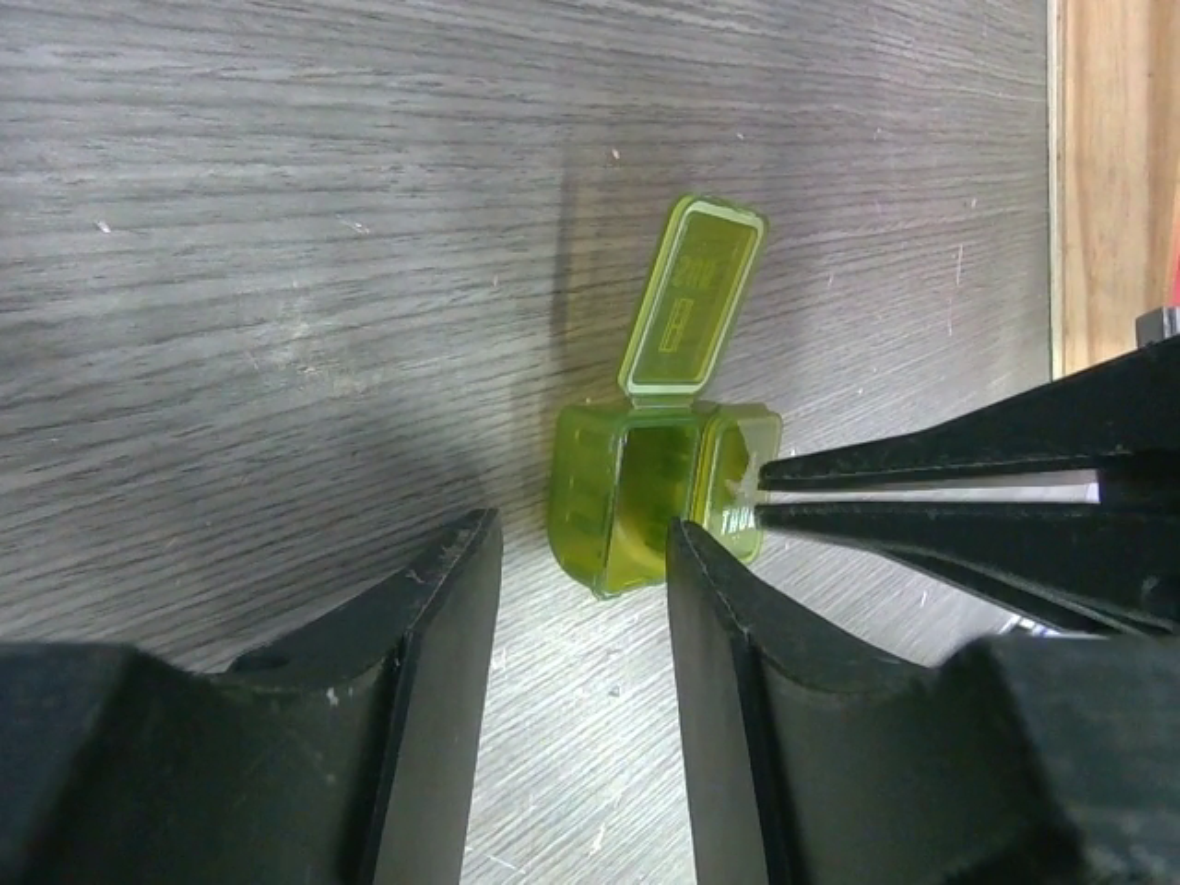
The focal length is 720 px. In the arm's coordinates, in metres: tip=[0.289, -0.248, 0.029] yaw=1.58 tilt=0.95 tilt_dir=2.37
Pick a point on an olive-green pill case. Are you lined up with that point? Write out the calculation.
Olive-green pill case: at (637, 500)
Where the gripper would land, going straight down: (579, 527)
Error right in the picture ≈ 0.019 m
Error up in the picture ≈ 0.002 m
Picture right, in the arm's axes = (cos(yaw), sin(yaw)) = (cos(1.58), sin(1.58)) = (-0.009, 1.000)
Picture up, in the arm's axes = (-sin(yaw), cos(yaw)) = (-1.000, -0.009)
Move = error right · picture right + error up · picture up = 0.019 · (-0.009, 1.000) + 0.002 · (-1.000, -0.009) = (-0.002, 0.019) m
Target = tip + move = (0.289, -0.248) + (-0.002, 0.019) = (0.287, -0.229) m
Length of the move = √((-0.002)² + 0.019²) = 0.019 m
Lined up (within 0.02 m)? 0.019 < 0.02, so yes
